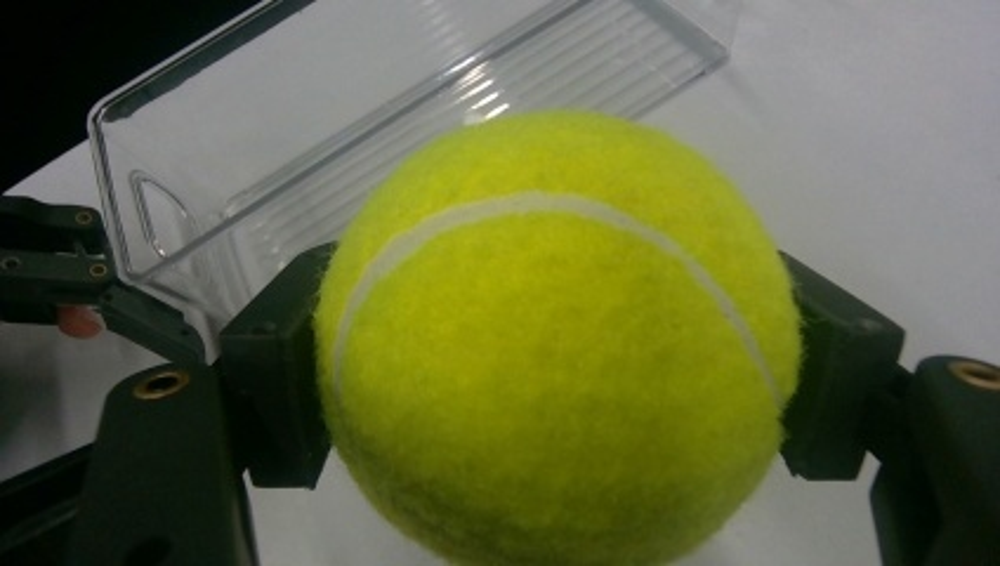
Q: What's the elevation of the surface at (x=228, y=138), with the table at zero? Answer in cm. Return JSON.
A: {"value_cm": 2.9}
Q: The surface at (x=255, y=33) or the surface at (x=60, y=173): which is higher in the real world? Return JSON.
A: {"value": "surface at (x=255, y=33)"}
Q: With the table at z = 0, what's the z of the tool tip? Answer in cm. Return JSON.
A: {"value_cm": 8.7}
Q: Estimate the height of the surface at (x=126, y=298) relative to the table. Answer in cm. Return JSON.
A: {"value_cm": 6.2}
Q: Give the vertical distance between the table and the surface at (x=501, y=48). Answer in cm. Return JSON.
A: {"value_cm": 0.0}
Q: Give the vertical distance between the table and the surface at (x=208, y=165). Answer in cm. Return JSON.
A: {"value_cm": 2.5}
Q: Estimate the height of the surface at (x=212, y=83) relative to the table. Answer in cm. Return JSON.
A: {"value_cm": 5.6}
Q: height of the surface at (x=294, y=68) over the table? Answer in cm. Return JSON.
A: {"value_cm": 3.3}
